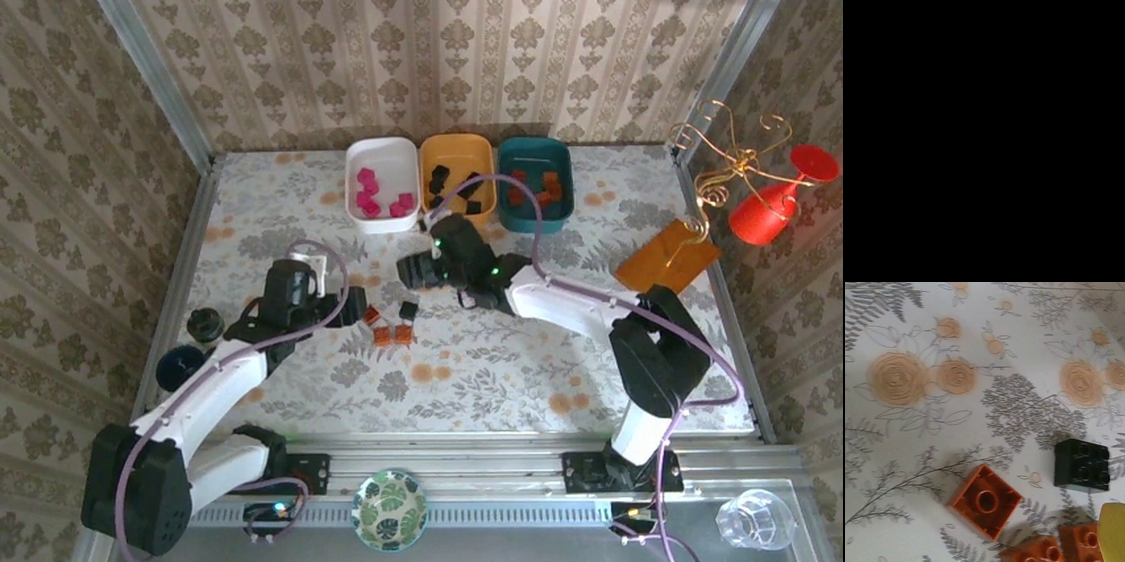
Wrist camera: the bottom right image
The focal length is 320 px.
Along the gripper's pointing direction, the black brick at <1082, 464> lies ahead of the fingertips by 0.104 m.
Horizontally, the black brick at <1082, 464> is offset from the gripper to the right.
